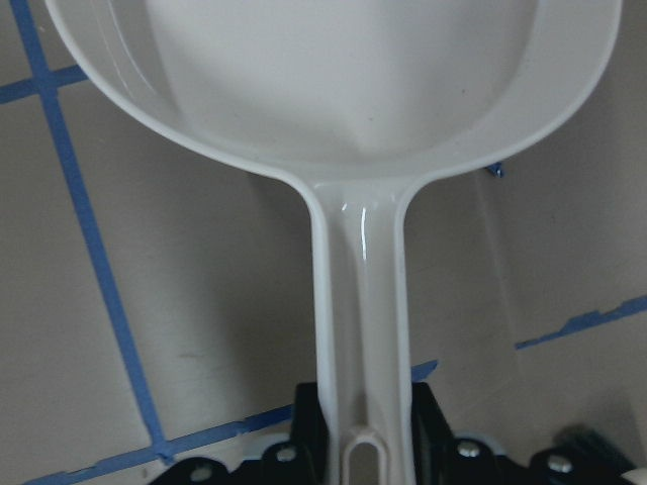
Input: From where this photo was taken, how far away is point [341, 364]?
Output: The camera depth at point [341, 364] is 151 millimetres.
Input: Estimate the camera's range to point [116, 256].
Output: The camera is separated from point [116, 256] by 290 millimetres.
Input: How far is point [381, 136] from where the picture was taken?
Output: The distance from the camera to point [381, 136] is 221 millimetres.
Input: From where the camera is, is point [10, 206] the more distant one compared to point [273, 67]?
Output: Yep
